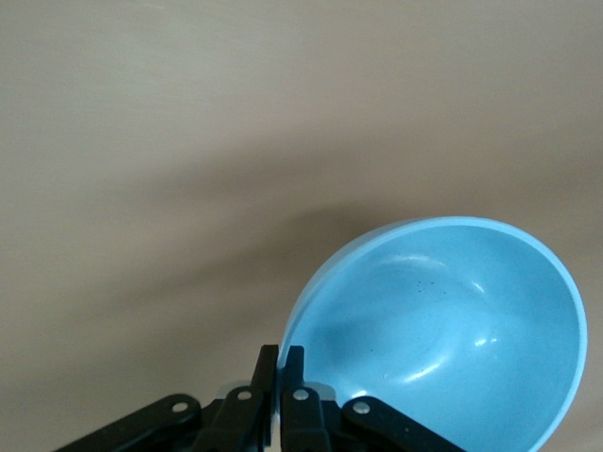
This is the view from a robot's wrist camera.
measured depth of the surface at x=112, y=260 ... 27.9 centimeters
the surface at x=428, y=214 depth from viewpoint ... 32.9 centimeters
depth reading for the tilted blue bowl @ x=451, y=330 ... 18.3 centimeters
closer: the surface at x=287, y=427 or the surface at x=208, y=163 ... the surface at x=287, y=427
camera depth of the surface at x=361, y=395 ... 18.6 centimeters
larger camera distance the surface at x=523, y=378 or the surface at x=470, y=24 ... the surface at x=470, y=24
spatial distance the surface at x=208, y=163 to the tilted blue bowl @ x=451, y=330 ... 20.1 centimeters
